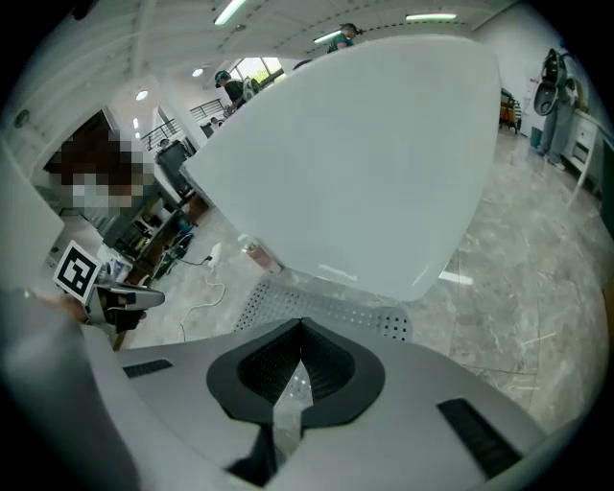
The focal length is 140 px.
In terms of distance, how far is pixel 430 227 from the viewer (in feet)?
0.62

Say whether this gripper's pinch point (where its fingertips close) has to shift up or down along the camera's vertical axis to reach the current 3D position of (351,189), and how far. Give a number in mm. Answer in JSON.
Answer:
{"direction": "up", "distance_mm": 142}

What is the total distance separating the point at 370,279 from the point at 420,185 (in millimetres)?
308

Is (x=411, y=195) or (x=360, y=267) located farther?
(x=360, y=267)

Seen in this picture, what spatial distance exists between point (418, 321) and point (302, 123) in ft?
1.84

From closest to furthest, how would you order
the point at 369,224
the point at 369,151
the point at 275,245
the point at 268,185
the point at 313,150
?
the point at 369,151 → the point at 313,150 → the point at 369,224 → the point at 268,185 → the point at 275,245

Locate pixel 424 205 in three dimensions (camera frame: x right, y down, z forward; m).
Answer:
(0.172, -0.058, 0.170)

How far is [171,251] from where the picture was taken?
1363 millimetres

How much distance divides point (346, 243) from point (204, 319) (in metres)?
0.85

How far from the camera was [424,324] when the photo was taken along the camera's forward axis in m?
0.33

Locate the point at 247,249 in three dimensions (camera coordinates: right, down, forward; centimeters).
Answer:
(-22.9, 1.5, 56.7)

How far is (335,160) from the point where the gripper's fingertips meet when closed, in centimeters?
20.0

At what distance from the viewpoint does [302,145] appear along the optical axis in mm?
189

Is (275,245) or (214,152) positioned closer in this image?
(214,152)

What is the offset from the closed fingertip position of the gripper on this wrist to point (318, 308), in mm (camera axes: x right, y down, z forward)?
(60, 175, 399)

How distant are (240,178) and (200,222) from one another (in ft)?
7.04

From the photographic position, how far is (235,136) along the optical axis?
221 mm

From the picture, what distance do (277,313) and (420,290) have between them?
20.04 inches

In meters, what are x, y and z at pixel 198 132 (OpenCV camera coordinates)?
(-1.825, -1.949, 1.778)

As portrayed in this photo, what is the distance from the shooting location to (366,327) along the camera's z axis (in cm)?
40.2

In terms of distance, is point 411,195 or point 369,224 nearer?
point 411,195

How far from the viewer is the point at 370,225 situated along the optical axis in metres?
0.25

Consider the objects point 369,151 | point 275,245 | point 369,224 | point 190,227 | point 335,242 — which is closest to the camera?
point 369,151

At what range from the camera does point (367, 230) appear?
264 millimetres

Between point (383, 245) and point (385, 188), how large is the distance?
13.1 cm

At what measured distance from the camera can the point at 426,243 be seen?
21.4 cm

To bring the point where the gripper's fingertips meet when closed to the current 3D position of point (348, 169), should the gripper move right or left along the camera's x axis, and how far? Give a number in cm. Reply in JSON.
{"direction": "right", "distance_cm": 7.0}
